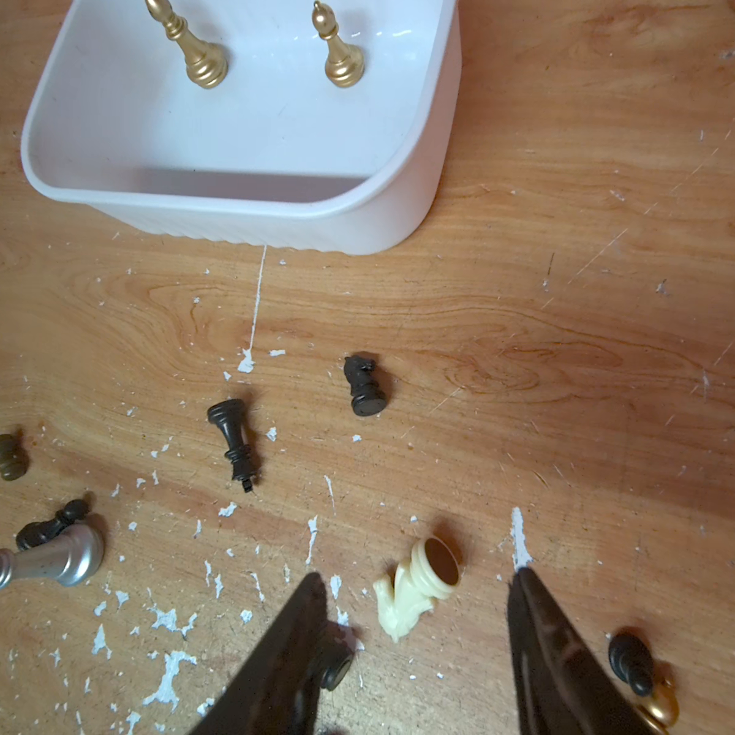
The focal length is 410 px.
**Question:** I'm aiming for the white storage box at (292, 222): left or right from here?
**Answer:** left

**Question:** Does the TCP fall short of the white storage box at (292, 222) after 10 cm along its heading?
**Answer:** Yes

**Question:** Vertically, in the tool's frame, how far is it from the tool tip's line to the white storage box at (292, 222)? In centimeters, please.
**Answer:** 5.6 up

